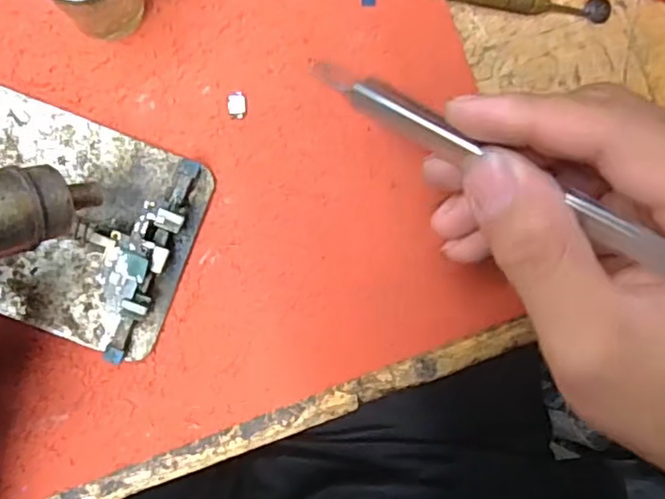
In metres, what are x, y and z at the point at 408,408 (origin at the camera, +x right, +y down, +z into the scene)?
(0.051, 0.111, 0.432)

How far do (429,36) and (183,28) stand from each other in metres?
0.096

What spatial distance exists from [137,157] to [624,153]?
159mm

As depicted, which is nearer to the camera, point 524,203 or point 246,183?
point 524,203

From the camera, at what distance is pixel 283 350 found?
240mm

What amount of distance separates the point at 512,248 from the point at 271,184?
0.322 feet

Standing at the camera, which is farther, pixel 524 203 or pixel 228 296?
pixel 228 296

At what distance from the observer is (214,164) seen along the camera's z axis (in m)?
0.236

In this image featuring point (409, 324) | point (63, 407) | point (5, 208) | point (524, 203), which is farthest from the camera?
point (409, 324)

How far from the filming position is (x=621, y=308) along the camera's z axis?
0.181 m

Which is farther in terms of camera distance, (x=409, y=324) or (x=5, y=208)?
(x=409, y=324)

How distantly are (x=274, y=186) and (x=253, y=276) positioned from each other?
3.6 cm

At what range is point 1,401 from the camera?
0.718ft

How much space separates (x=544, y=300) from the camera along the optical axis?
18.2 centimetres

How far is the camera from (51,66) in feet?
0.738

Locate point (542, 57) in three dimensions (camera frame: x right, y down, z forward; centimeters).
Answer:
(8.3, -7.7, 26.5)

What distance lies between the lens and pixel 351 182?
24.5cm

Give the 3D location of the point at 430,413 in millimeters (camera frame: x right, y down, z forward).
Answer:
(66, 113, 431)

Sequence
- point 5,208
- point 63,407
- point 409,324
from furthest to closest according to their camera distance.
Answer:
point 409,324 > point 63,407 > point 5,208

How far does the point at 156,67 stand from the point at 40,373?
12.7 centimetres

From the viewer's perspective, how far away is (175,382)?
9.15 inches

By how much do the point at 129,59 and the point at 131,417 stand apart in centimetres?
13.9

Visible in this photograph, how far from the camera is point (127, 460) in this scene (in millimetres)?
228
